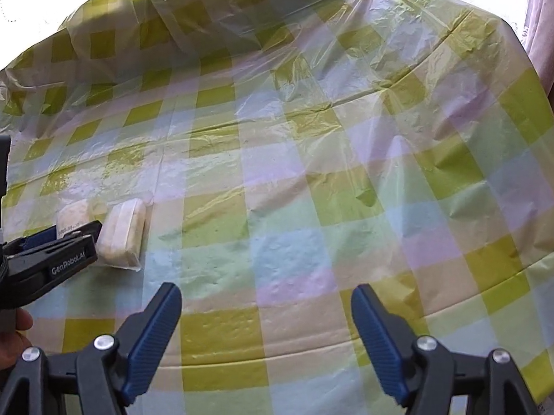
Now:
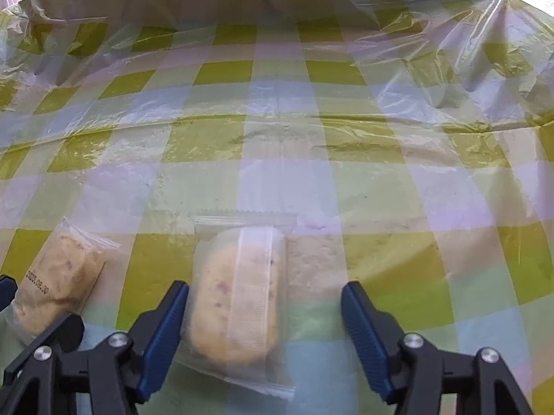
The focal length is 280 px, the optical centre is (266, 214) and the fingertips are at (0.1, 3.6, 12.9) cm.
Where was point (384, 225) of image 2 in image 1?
[212, 189]
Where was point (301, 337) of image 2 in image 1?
[153, 248]
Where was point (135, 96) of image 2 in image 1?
[89, 140]
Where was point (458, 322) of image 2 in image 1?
[252, 238]
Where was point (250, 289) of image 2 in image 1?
[123, 225]
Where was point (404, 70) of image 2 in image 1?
[270, 78]
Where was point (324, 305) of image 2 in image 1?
[167, 233]
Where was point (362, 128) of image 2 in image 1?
[216, 133]
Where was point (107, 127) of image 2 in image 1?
[73, 164]
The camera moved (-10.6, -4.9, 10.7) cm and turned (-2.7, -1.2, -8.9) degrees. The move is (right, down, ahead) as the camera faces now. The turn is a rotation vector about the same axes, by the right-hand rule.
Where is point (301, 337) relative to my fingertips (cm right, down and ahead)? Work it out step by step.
In image 1: (153, 248)
Lens distortion: too large to triangulate
Estimated depth ≈ 11.3 cm
Right of the camera ≈ 1.5 cm
Down from the camera ≈ 5.4 cm
From the fingertips = (right, down, depth) - fingertips = (1.5, 5.4, 11.3) - (0.1, 3.6, 12.9) = (1.4, 1.8, -1.6) cm
Between the fingers? maybe
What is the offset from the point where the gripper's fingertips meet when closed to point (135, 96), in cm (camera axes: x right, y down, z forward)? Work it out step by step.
In image 1: (89, 140)
Lens distortion: too large to triangulate
Estimated depth ≈ 23.8 cm
Right of the camera ≈ -13.0 cm
Down from the camera ≈ -11.7 cm
From the fingertips = (right, down, depth) - fingertips = (-13.0, -11.7, 23.8) - (0.1, 3.6, 12.9) = (-13.1, -15.3, 10.9) cm
Between the fingers? no
